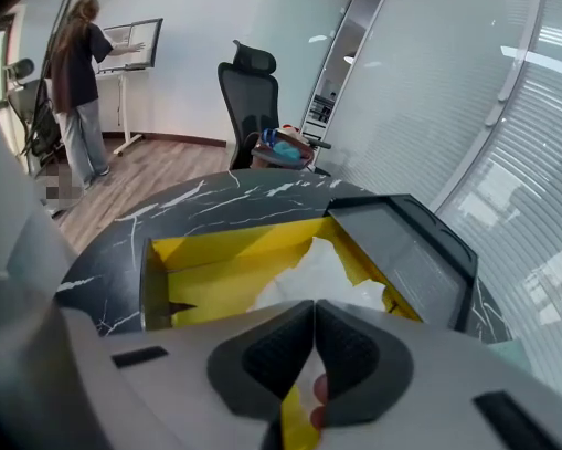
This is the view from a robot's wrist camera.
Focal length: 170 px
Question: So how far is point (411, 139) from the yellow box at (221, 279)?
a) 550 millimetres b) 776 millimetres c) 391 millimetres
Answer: b)

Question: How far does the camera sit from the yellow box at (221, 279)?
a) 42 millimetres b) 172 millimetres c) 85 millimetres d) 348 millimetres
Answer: b)

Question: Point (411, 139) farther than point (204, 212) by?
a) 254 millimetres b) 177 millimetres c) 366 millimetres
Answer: a)

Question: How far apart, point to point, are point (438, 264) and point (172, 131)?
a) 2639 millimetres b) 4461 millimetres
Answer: a)

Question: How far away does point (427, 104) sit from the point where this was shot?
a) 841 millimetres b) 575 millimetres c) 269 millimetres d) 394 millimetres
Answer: d)

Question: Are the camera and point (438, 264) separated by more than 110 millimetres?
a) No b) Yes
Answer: b)

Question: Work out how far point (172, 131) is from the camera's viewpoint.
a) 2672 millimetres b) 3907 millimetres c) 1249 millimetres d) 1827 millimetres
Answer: d)

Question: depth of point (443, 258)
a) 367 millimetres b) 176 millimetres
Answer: b)

